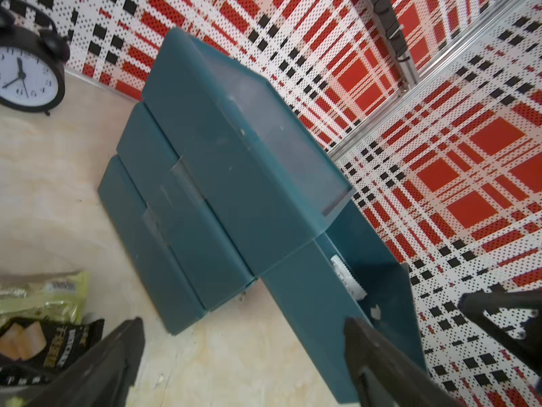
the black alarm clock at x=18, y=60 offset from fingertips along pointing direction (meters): 0.255
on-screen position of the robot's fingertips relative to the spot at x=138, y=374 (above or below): above
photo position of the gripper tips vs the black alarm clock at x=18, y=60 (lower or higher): lower
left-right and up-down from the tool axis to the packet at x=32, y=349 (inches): 6.4 left; 3.4 down
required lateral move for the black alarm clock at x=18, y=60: left
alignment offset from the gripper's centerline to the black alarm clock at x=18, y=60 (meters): 0.269 left; 0.106 up
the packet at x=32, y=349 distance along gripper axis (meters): 0.047
